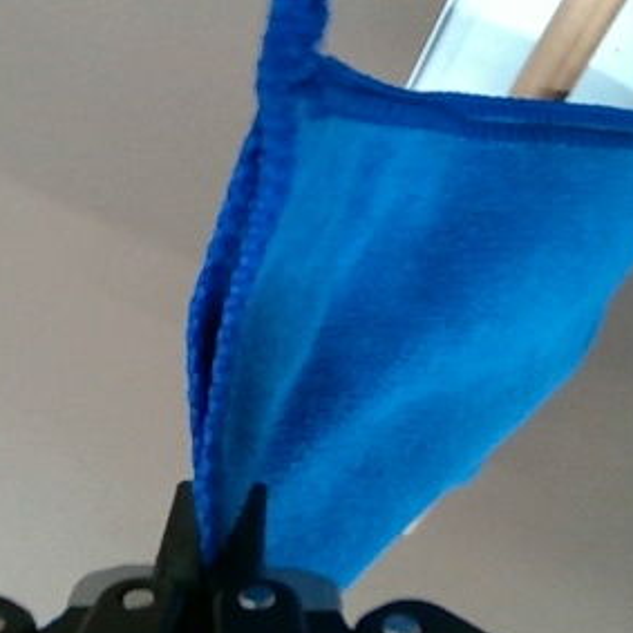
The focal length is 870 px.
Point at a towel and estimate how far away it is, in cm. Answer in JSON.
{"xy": [423, 253], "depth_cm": 17.7}
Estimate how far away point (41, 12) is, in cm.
41.0
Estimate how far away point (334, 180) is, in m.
0.138
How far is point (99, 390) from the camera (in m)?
0.478
